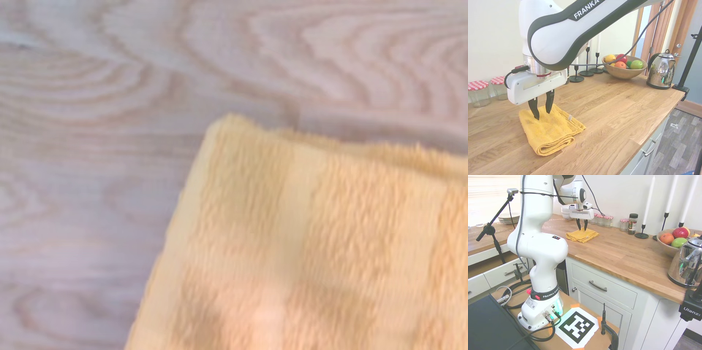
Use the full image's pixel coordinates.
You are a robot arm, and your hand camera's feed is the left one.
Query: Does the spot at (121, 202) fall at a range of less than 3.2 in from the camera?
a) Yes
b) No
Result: b
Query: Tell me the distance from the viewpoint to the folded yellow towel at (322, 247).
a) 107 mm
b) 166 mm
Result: b
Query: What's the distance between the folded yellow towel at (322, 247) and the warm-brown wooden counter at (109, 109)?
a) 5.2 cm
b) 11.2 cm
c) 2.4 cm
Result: b
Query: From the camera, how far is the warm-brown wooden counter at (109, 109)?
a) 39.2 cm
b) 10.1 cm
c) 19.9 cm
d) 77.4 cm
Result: c
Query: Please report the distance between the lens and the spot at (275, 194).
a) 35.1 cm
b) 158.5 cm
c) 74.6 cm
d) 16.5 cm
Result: d
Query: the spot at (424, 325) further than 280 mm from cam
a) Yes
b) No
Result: b
